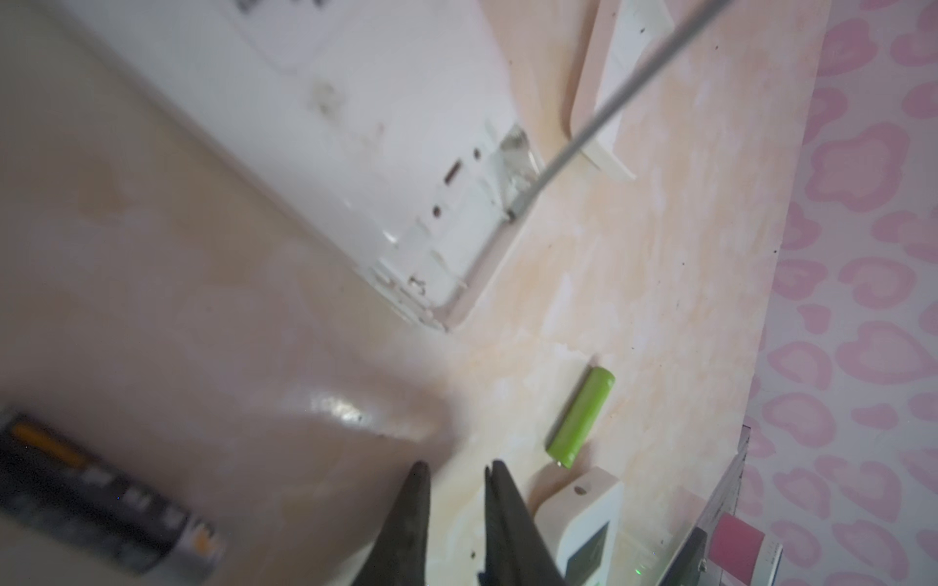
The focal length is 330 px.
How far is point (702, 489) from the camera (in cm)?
35.6
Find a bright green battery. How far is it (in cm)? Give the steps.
Position in the image: (568, 442)
Endpoints: (557, 462), (606, 369)
Span in pixels = √((606 − 557)² + (462 − 369)²) = 105 px
True span ≈ 4.3 cm
Depth = focal length × true span ÷ span in pixels = 330 × 4.3 ÷ 105 = 13.5 cm
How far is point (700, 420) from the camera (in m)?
0.296
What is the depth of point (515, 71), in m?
0.094
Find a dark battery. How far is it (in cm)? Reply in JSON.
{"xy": [66, 495], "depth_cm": 4.6}
